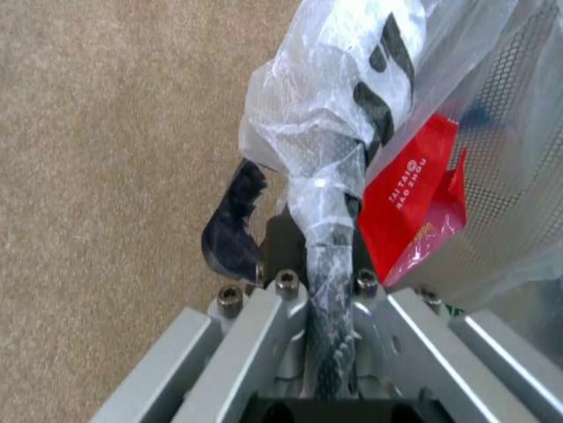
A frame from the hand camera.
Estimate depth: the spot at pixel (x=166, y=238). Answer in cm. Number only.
35.4
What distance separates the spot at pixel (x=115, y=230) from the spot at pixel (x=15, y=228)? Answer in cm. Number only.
10.2
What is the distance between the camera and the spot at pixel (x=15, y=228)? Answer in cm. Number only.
31.7
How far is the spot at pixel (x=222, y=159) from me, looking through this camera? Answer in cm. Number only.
39.7
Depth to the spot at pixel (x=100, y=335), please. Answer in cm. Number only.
31.2
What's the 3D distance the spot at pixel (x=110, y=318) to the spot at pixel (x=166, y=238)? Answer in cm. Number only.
8.9
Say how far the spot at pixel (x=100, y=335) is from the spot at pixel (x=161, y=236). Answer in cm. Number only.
10.3
